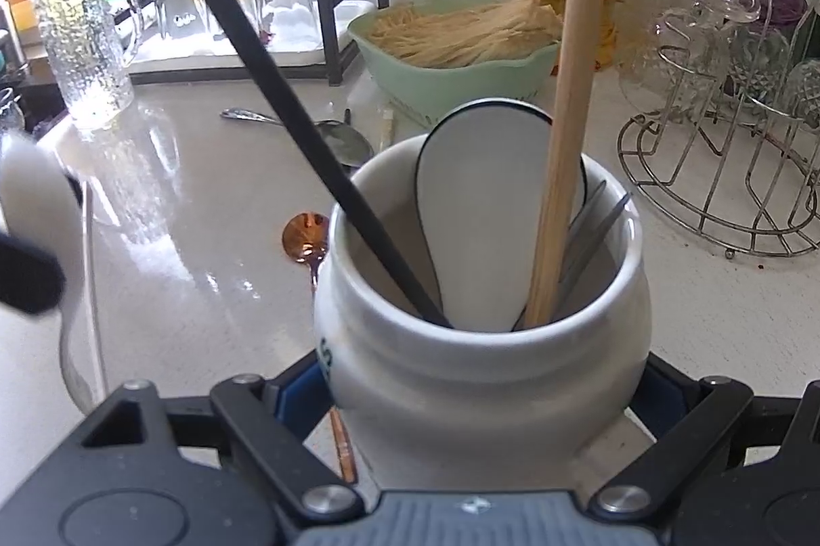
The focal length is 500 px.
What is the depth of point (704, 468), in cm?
6.4
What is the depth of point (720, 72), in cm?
29.6
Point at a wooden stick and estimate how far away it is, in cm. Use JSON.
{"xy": [569, 82], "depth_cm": 8.8}
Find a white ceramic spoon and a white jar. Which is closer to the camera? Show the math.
White ceramic spoon: at (479, 180), depth ≈ 11.3 cm
White jar: at (445, 409), depth ≈ 8.0 cm
Depths: 8.0 < 11.3
Closer to the camera: white jar
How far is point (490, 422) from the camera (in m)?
0.08
